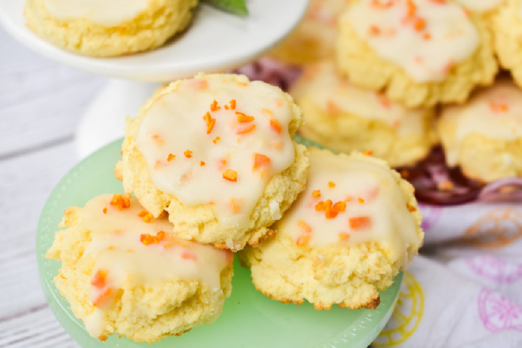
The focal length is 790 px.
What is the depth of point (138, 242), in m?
0.25
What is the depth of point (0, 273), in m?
0.33
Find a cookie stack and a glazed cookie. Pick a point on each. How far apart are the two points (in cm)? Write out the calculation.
Cookie stack: at (227, 210), depth ≈ 24.9 cm
Glazed cookie: at (133, 273), depth ≈ 24.1 cm
Gap in the image plane ≈ 3.4 cm
Depth gap = 24.9 - 24.1 = 0.8 cm
Distance = √(gap in the image plane² + depth gap²) = √(3.4² + 0.8²) = 3.5 cm
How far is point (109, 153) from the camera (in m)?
0.32
